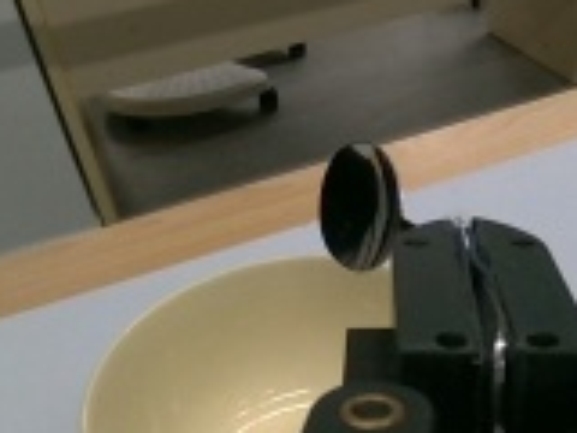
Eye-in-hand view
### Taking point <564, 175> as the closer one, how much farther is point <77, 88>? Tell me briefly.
Approximately 98.4 cm.

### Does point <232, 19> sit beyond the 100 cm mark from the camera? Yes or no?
Yes.

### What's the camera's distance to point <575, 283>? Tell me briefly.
35.4 cm.

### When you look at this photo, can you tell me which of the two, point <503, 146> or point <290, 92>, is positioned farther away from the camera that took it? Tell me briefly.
Point <290, 92>.

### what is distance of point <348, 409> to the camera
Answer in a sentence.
I'd say 7.2 cm.

